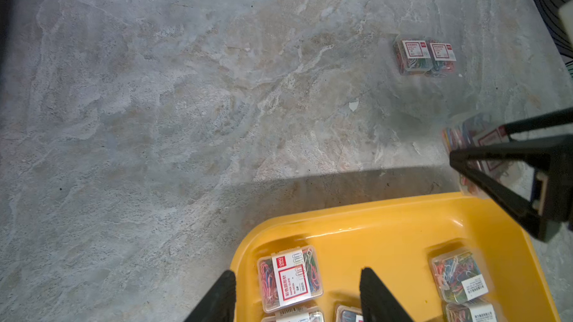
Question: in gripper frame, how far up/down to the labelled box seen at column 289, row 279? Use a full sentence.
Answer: The TCP, moving up or down in gripper coordinates to center on the labelled box seen at column 289, row 279, needs to go 0.128 metres down.

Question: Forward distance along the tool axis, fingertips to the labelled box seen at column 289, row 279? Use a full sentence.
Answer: Depth-wise, along the approach, the labelled box seen at column 289, row 279 lies in front of the fingers by 0.087 metres.

